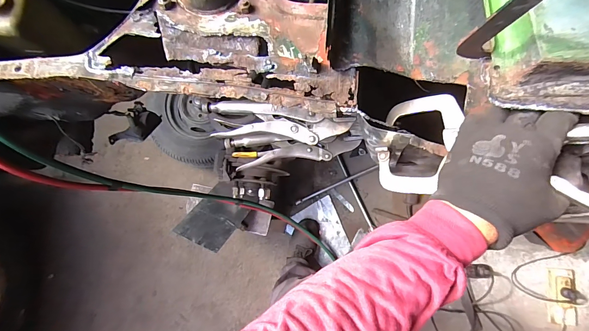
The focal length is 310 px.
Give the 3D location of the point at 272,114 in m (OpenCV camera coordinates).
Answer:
(-0.030, -0.071, 0.421)

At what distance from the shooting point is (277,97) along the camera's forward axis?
36.0 cm

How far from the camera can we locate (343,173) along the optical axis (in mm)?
1342

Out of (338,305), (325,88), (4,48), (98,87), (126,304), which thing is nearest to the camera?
(338,305)

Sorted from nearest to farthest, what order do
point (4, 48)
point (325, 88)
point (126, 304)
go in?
1. point (325, 88)
2. point (4, 48)
3. point (126, 304)

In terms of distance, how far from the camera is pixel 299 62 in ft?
1.198

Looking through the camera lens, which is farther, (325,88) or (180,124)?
(180,124)

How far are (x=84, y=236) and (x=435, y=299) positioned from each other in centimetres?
169.7

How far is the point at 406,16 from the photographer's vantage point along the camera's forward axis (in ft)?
1.317

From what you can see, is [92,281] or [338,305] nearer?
[338,305]

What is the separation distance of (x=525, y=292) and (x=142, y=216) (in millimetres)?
1711

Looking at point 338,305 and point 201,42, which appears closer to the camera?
point 338,305

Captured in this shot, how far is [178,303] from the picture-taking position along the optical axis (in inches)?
53.90

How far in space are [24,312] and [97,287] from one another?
0.297 meters

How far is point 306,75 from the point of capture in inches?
14.17

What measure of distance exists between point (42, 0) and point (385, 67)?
1.936ft

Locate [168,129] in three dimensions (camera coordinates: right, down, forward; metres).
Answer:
(-0.551, -0.156, 1.340)

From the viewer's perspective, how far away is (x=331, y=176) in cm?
134.7

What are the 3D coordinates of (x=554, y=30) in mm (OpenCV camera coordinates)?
(227, -118, 268)

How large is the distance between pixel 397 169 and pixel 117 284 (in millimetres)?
1422

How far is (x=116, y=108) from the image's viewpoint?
0.909 m

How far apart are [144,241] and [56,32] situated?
41.90 inches

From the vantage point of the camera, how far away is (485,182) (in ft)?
0.972
